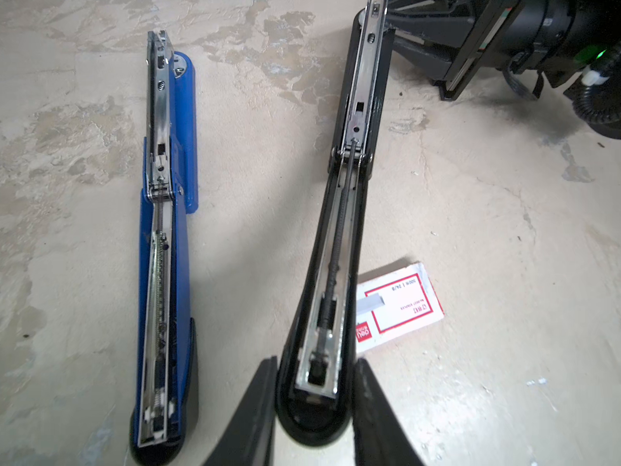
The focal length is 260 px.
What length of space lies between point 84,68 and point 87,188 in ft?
0.391

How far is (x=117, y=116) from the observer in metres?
0.221

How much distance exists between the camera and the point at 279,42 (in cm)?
26.5

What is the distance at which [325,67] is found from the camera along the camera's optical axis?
26.0cm

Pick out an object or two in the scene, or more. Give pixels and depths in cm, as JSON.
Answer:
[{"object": "blue stapler", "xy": [164, 242], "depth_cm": 16.6}, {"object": "red label", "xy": [363, 332], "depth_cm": 17.4}]

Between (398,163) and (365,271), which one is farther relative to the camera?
(398,163)

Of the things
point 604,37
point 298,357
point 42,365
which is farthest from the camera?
point 604,37

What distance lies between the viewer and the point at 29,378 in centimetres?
16.0

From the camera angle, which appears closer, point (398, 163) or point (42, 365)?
point (42, 365)

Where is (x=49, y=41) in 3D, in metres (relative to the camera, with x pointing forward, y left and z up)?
(0.239, 0.245, 0.168)

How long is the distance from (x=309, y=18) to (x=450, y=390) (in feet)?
1.150

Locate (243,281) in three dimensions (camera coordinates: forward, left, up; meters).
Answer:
(0.188, 0.048, -0.032)

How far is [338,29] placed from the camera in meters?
0.279

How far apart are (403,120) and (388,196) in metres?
0.081

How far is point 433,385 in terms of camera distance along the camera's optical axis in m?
0.178

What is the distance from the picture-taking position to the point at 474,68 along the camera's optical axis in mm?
221

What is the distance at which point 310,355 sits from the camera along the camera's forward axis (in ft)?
0.313

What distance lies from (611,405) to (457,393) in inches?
4.40
